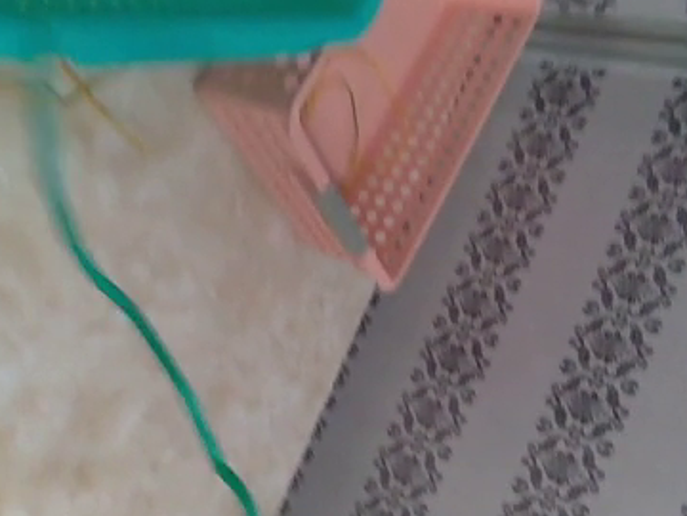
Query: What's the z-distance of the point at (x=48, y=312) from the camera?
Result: 40.2 centimeters from the camera.
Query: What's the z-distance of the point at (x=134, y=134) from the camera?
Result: 42.3 centimeters from the camera.
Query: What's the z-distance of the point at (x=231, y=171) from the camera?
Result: 50.3 centimeters from the camera.
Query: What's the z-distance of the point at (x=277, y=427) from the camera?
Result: 64.4 centimeters from the camera.
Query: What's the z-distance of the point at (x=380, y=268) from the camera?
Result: 54.0 centimeters from the camera.
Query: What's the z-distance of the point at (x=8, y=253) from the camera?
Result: 37.0 centimeters from the camera.
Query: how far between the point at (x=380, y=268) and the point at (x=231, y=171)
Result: ~12.6 centimeters
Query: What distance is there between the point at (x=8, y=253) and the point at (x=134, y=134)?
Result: Somewhere around 10.0 centimeters.
